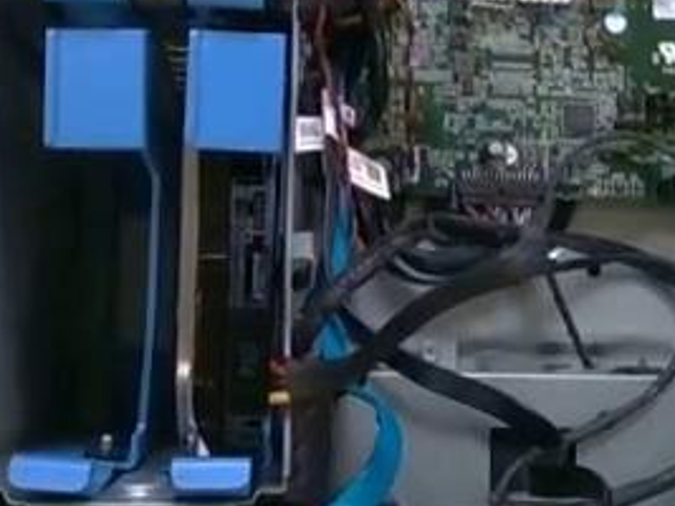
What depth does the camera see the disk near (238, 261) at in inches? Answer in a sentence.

From the viewpoint of this photo, the disk near (238, 261) is 8.6 in away.

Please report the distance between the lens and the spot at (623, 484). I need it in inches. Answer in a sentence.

The camera is separated from the spot at (623, 484) by 10.7 in.

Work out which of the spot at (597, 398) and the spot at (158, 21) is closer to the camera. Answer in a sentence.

Weighing the spot at (597, 398) against the spot at (158, 21) for camera distance, the nearer is the spot at (158, 21).

